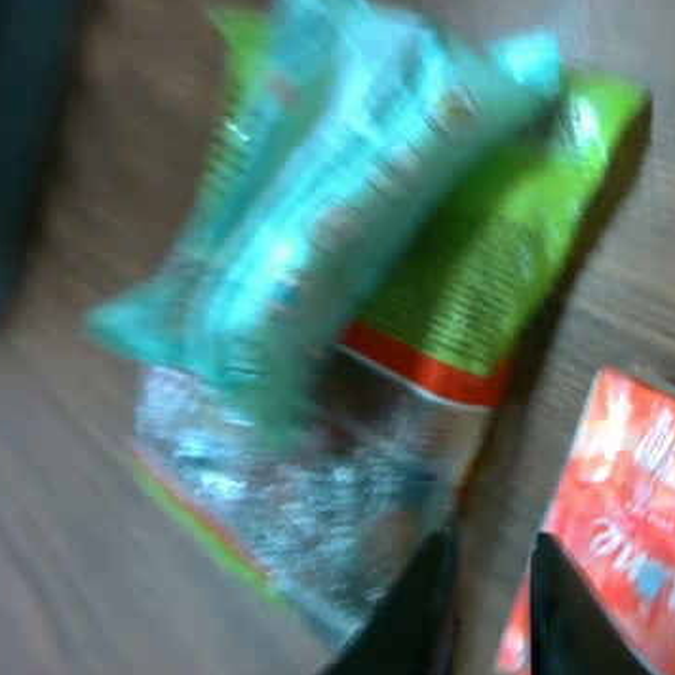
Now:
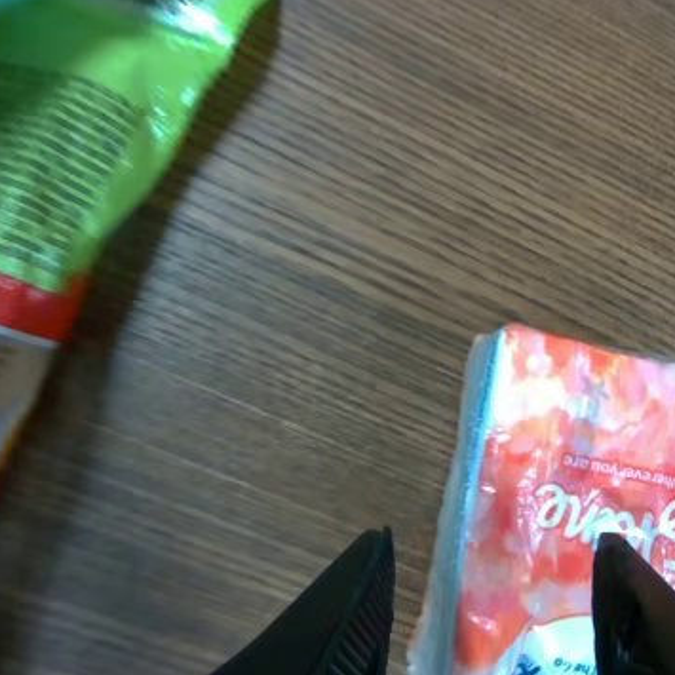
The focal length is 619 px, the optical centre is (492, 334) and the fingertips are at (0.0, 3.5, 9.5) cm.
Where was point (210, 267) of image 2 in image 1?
[593, 346]
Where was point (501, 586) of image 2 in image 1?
out of view
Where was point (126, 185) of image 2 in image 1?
[528, 292]
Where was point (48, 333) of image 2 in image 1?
[481, 403]
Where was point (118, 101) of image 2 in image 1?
[521, 227]
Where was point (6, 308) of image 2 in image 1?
[456, 389]
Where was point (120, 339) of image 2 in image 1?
[531, 402]
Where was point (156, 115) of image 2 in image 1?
[549, 230]
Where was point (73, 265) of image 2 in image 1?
[495, 356]
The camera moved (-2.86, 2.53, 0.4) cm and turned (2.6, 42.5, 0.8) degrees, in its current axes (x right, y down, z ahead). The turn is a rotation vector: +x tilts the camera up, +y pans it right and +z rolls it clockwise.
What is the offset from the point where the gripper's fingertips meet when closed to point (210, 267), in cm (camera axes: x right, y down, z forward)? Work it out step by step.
Match in image 1: (593, 346)
Lens distortion: small
With the camera's turn undone = (593, 346) rotated by (-2.6, -42.5, -0.8) degrees = (86, 382)
Shift in x = 86 − 210 = -124 px
Pixels from centre = 86 − 492 = -406 px
Depth = (focal length × move right − pixels from centre × move ahead) ÷ shift = (619 × (-2.86) − (-406) × 0.4) ÷ (-124) = (-1770.34 − (-162.4)) ÷ (-124) = -1607.94 ÷ (-124) = 13.0 cm
Right of the camera = (x − centre x) × depth ÷ focal length = (210 − 492) × 13.0 ÷ 619 = -5.9 cm
Down from the camera = (y − centre y) × depth ÷ focal length = (267 − 334) × 13.0 ÷ 619 = -1.4 cm
Offset = (right, down, depth) − fingertips = (-5.9, -1.4, 13.0) − (0.0, 3.5, 9.5) = (-5.9, -4.9, 3.5) cm
Would the fingertips close on that exact spot? no
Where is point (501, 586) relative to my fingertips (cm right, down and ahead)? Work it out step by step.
Match in image 1: out of view, so can't triangulate
Depth by eye ≈ 10.8 cm
Right of the camera = (x − centre x) × depth ÷ focal length = (501 − 492) × 10.8 ÷ 619 = 0.2 cm
Down from the camera = (y − centre y) × depth ÷ focal length = (586 − 334) × 10.8 ÷ 619 = 4.4 cm
Offset = (right, down, depth) − fingertips = (0.2, 4.4, 10.8) − (0.0, 3.5, 9.5) = (0.2, 0.9, 1.3) cm
Would the fingertips close on that exact spot? maybe
